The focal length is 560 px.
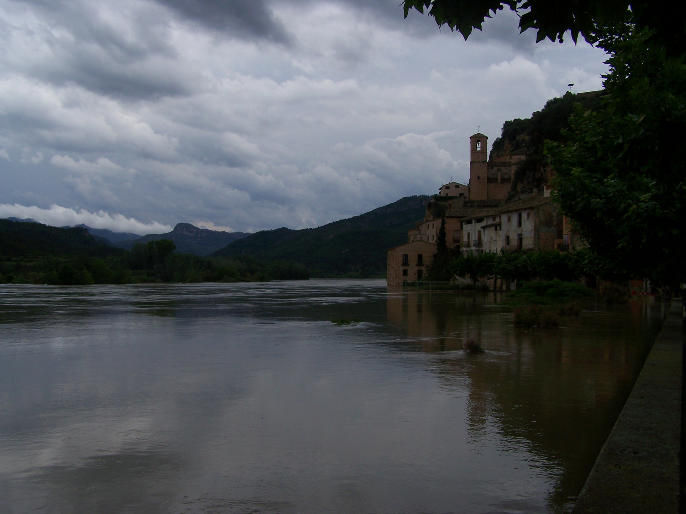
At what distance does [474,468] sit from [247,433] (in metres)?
2.64

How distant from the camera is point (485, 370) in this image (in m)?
10.5

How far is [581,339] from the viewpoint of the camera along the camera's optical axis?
49.2 feet

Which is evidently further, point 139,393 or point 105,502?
point 139,393

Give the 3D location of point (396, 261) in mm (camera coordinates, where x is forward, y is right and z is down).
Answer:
(79938, 7597, 579)

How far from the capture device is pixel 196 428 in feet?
22.3

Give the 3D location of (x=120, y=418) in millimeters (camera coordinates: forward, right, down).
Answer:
(7254, -2884, 2093)

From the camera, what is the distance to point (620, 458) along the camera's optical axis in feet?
15.4

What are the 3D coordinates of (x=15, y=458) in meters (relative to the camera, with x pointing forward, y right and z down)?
(5.74, -3.36, 2.07)

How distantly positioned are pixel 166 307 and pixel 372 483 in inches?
1069

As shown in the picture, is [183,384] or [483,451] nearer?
[483,451]

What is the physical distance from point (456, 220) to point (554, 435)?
7087 centimetres

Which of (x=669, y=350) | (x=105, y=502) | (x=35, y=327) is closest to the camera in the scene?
(x=105, y=502)

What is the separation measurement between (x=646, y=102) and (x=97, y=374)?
32.0 feet

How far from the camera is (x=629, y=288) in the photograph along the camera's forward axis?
39250 mm

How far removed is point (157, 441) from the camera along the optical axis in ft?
20.5

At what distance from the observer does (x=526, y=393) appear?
8.60 meters

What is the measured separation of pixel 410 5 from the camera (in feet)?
13.7

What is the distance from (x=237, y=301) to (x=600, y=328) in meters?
25.1

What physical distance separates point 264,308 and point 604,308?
56.1 ft

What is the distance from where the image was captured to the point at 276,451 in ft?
19.4

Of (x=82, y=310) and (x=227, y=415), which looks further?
(x=82, y=310)

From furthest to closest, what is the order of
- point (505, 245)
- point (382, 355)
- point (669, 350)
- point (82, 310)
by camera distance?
point (505, 245) → point (82, 310) → point (382, 355) → point (669, 350)
